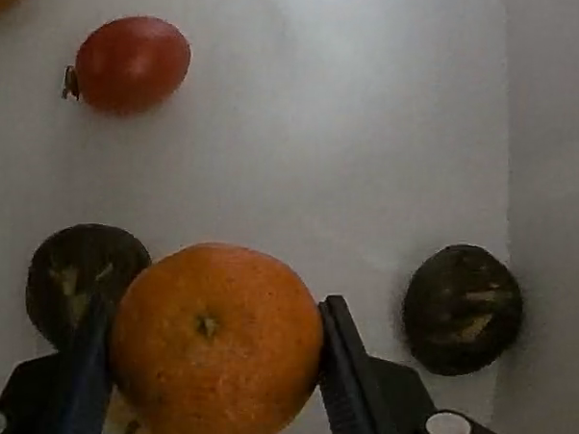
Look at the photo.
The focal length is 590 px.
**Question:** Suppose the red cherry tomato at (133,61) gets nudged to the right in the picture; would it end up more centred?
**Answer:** yes

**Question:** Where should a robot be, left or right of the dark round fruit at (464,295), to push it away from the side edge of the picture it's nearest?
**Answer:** right

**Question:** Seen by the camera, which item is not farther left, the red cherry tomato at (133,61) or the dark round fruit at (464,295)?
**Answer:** the dark round fruit

